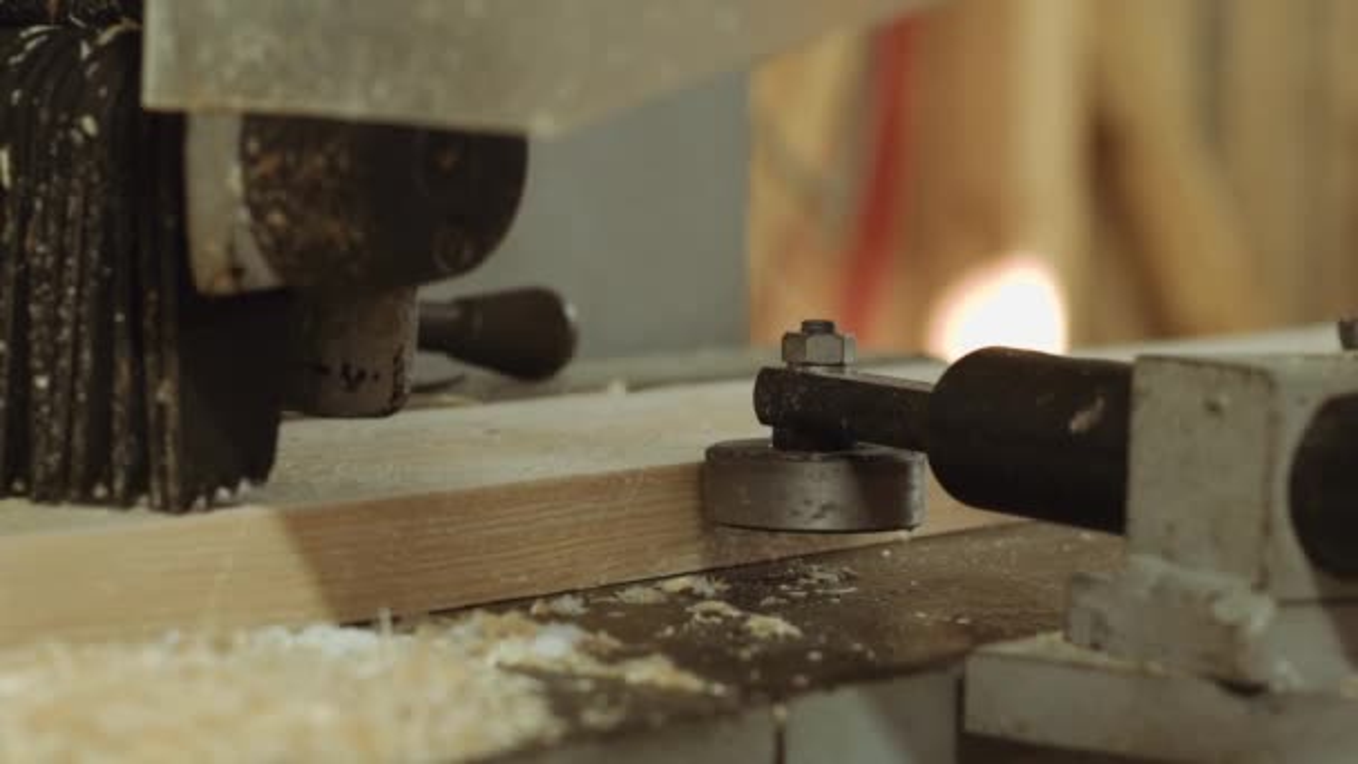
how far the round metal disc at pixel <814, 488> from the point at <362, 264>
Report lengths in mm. 150
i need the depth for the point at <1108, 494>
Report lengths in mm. 669
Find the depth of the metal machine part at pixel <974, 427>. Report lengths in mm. 690
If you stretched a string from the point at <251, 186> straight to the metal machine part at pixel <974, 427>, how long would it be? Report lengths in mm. 177
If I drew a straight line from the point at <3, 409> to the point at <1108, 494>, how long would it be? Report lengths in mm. 268
